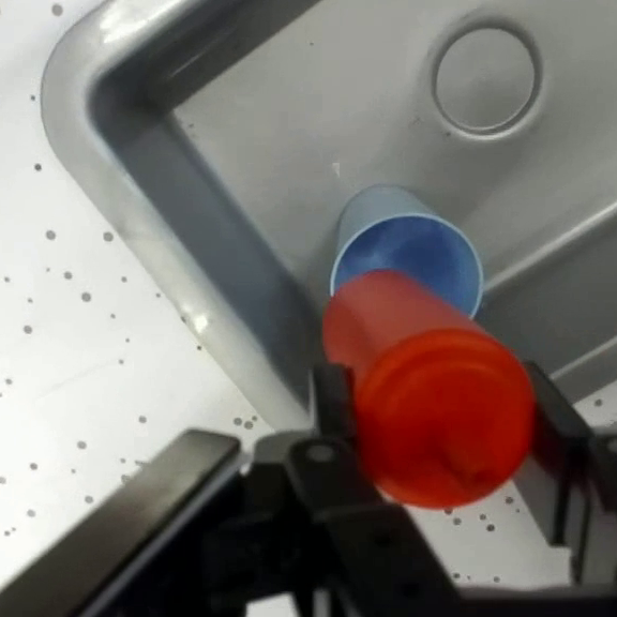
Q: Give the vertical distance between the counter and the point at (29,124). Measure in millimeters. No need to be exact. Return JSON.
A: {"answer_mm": 0}
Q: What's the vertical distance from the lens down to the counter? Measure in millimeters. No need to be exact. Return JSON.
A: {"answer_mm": 240}
